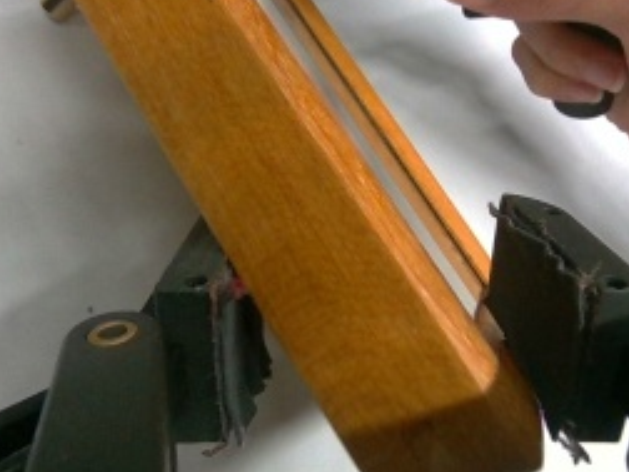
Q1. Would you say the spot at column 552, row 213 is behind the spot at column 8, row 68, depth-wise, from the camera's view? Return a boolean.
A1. false

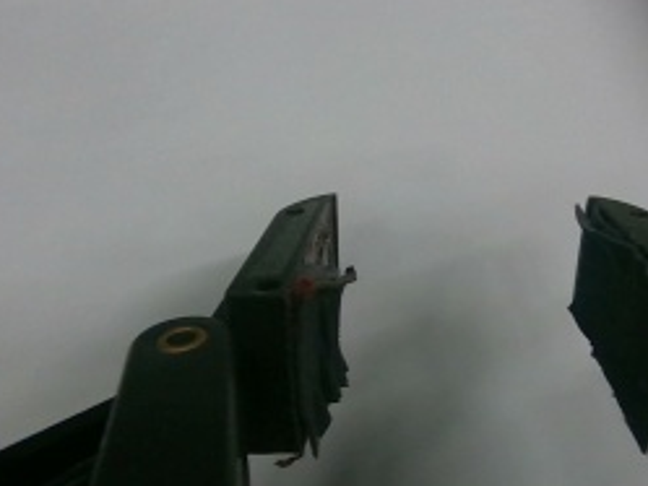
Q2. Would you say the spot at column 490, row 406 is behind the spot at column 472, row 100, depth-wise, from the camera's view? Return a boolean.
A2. false

